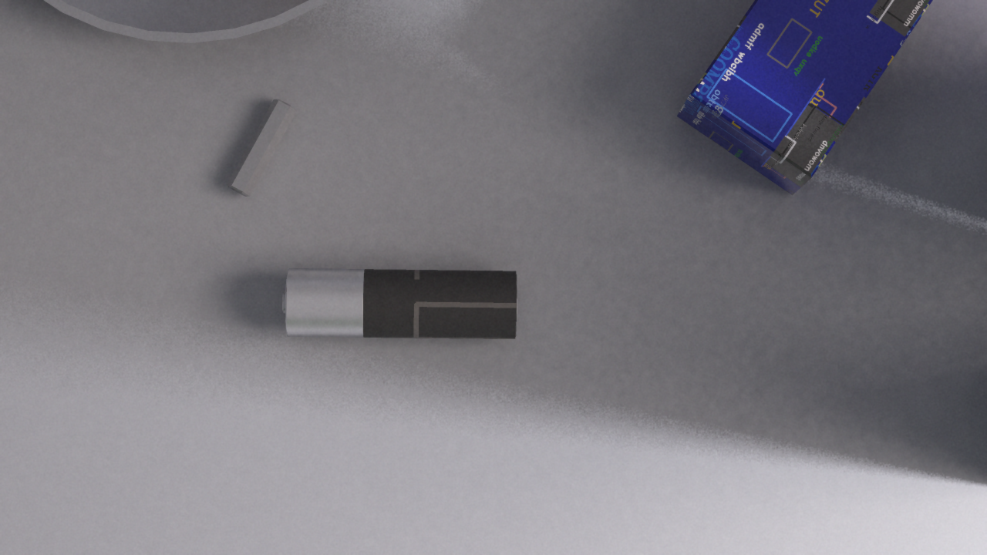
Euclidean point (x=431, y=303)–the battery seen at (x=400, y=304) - 9 millimetres
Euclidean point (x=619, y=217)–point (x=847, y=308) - 76 millimetres
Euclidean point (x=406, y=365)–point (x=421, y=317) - 24 millimetres
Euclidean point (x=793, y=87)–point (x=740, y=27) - 24 millimetres
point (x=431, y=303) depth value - 734 millimetres
